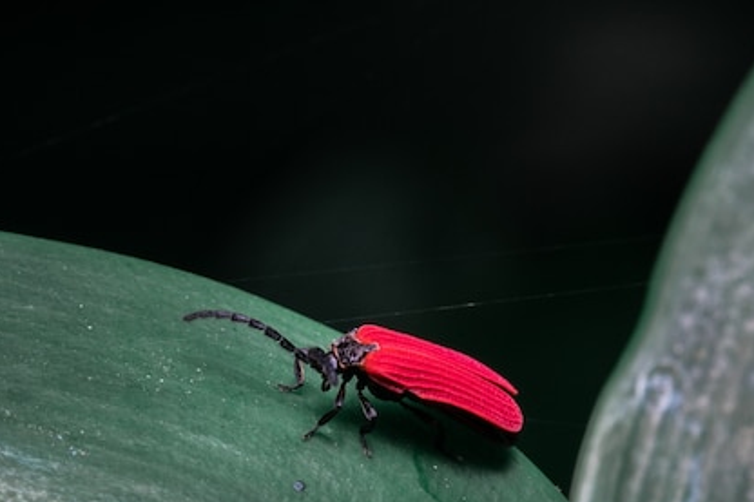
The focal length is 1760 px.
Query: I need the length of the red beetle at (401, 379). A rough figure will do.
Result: 15 mm
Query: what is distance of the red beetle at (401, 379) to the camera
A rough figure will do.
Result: 75 mm
